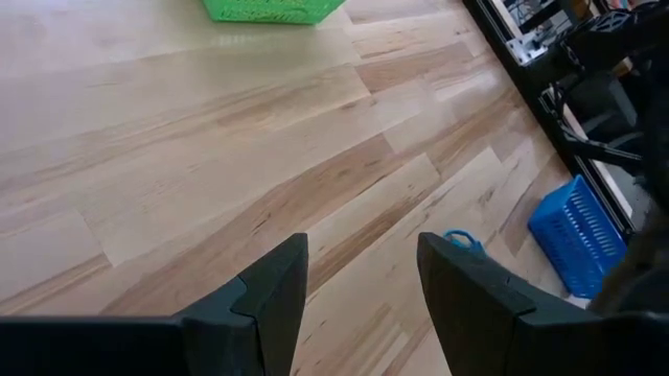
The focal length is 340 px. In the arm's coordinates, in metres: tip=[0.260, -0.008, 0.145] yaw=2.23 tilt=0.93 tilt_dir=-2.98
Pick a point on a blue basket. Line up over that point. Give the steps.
Blue basket: at (575, 230)
Spot straight below the gripper: (226, 301)
Gap right in the image ≈ 0.412 m
Gap up in the image ≈ 0.106 m
Image right, in the arm's axes = (cos(yaw), sin(yaw)) = (cos(2.23), sin(2.23)) = (-0.612, 0.790)
Image up, in the arm's axes = (-sin(yaw), cos(yaw)) = (-0.790, -0.612)
Move = gap right · image right + gap up · image up = 0.412 · (-0.612, 0.790) + 0.106 · (-0.790, -0.612) = (-0.336, 0.261) m
Target = tip + move = (0.260, -0.008) + (-0.336, 0.261) = (-0.076, 0.253) m
Length of the move = √((-0.336)² + 0.261²) = 0.425 m
Already lined up (within 0.02 m)? 0.425 ≥ 0.02, so no
